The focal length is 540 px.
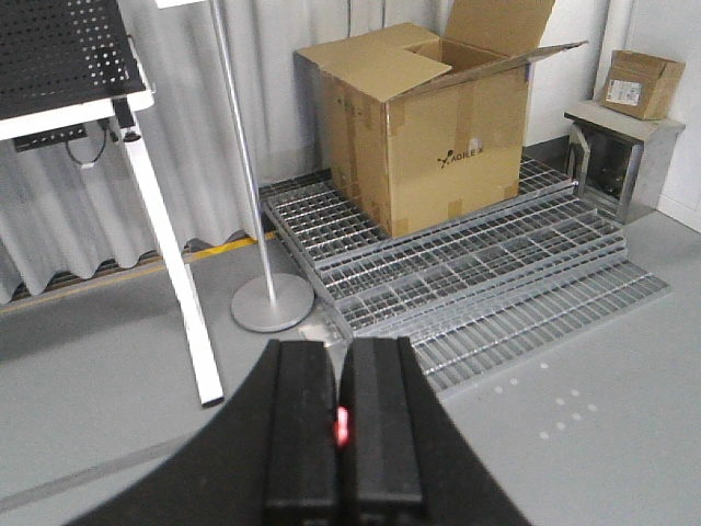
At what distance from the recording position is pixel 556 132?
231.7 cm

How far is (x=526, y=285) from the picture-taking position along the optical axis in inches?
63.72

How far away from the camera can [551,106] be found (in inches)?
88.00

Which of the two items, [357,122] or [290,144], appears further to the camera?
[290,144]

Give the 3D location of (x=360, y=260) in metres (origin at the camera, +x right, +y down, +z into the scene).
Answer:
(0.068, 0.067, 1.616)

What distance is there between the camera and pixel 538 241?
170.8cm

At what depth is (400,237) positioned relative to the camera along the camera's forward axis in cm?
163.1

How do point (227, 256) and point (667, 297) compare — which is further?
point (227, 256)

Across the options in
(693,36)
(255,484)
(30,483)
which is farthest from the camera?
(693,36)

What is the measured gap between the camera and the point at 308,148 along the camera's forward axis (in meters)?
2.107

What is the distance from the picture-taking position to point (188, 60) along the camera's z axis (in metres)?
1.680

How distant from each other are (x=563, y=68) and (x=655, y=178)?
22.17 inches

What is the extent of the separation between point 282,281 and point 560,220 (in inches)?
36.35

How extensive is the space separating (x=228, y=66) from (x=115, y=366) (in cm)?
90.7

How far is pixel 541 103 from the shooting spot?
7.266 feet

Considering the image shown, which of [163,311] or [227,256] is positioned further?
[227,256]

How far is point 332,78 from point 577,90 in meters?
1.153

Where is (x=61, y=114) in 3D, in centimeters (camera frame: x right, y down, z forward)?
(-49.9, -22.3, 98.4)

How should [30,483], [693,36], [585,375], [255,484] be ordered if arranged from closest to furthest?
[255,484] → [30,483] → [585,375] → [693,36]

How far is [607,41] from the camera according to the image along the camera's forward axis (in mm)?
2023

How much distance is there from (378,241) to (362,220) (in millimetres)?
132

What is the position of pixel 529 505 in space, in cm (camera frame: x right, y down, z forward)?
(40.1, 56.3, 114.2)

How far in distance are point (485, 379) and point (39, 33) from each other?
1.259m
